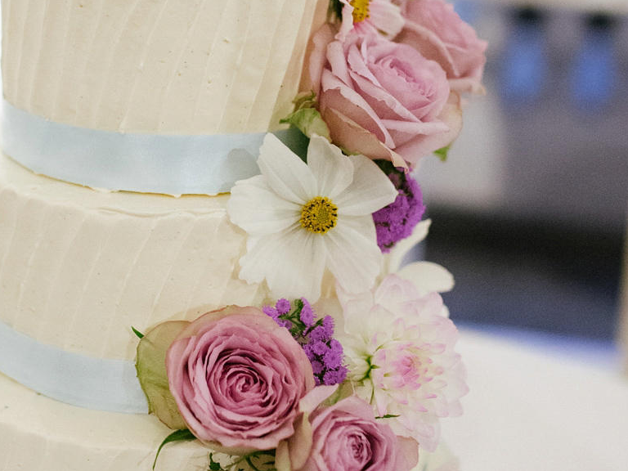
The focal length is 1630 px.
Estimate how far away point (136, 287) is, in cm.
79.4
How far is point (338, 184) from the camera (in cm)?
78.2
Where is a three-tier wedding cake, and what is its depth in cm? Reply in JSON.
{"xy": [203, 238], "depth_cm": 78.6}
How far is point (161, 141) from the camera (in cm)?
79.6
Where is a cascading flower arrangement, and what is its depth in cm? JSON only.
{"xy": [302, 222], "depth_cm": 78.6}
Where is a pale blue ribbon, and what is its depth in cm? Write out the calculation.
Position in the image: (135, 154)
Edges: (2, 145), (300, 154)
Apparent size = √((300 - 2)² + (154 - 145)²) = 298 px
True size ≈ 14.6 cm
Depth = focal length · true size / apparent size = 1630 · 14.6 / 298 = 79.9 cm
